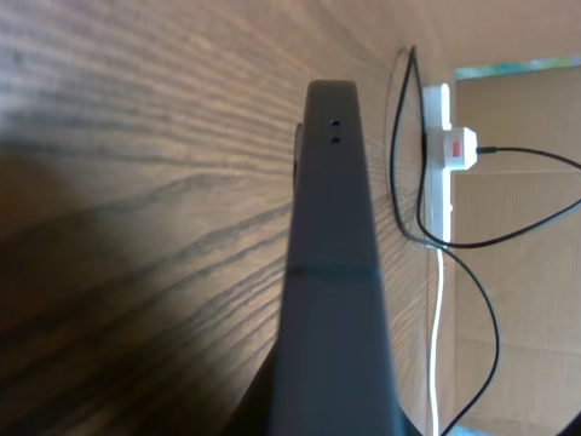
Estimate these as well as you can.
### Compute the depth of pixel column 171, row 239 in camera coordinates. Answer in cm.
11.3 cm

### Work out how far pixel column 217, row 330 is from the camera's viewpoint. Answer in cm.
13.1 cm

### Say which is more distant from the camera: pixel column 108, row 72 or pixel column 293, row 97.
pixel column 293, row 97

